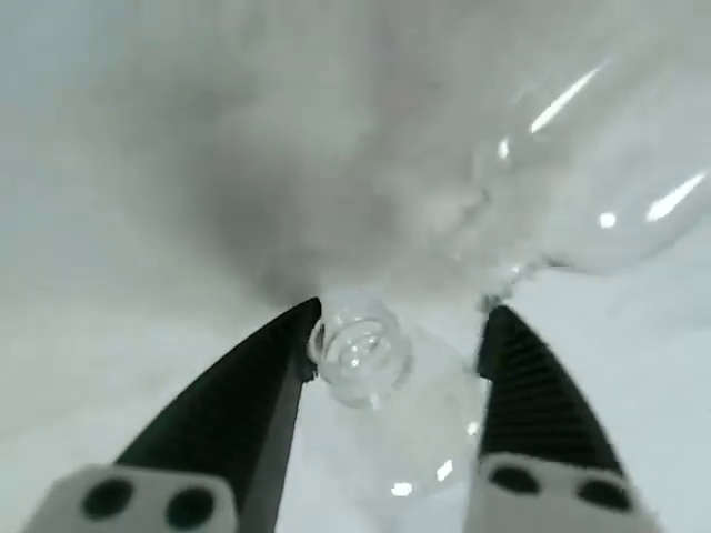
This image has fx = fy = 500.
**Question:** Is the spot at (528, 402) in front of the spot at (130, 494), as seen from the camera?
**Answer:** Nope

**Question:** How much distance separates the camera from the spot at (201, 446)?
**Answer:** It's roughly 88 millimeters from the lens.

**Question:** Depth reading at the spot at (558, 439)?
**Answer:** It's 90 millimeters away.

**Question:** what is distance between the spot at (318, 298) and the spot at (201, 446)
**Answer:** My estimate is 63 millimeters.

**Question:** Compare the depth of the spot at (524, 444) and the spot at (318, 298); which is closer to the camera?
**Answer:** The spot at (524, 444) is in front.

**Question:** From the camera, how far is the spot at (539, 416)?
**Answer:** About 96 millimeters from the camera.

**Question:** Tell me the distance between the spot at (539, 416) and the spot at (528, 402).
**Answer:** Around 5 millimeters.

